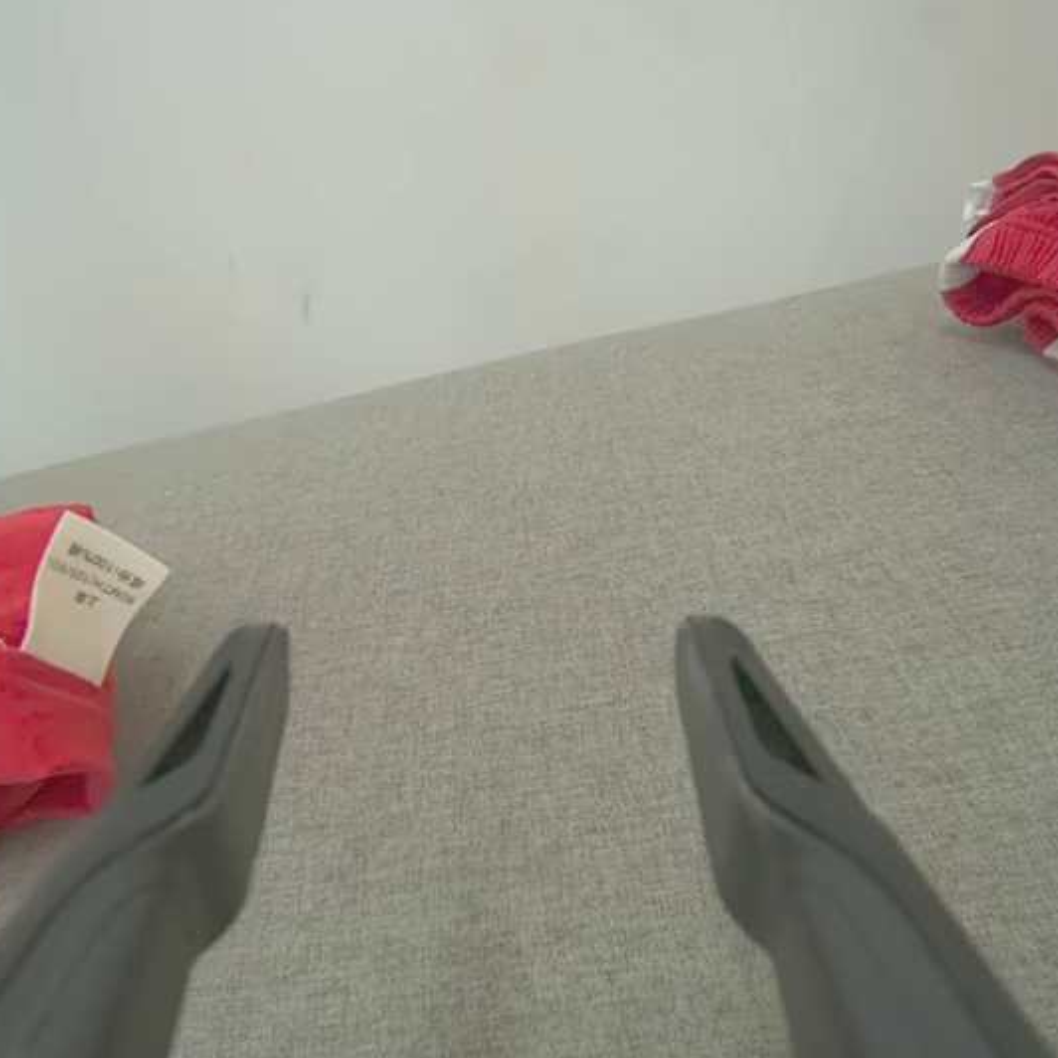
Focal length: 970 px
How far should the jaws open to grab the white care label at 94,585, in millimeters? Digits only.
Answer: 22
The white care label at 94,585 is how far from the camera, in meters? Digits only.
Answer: 0.211
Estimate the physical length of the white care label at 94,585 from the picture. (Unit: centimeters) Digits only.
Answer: 3.2
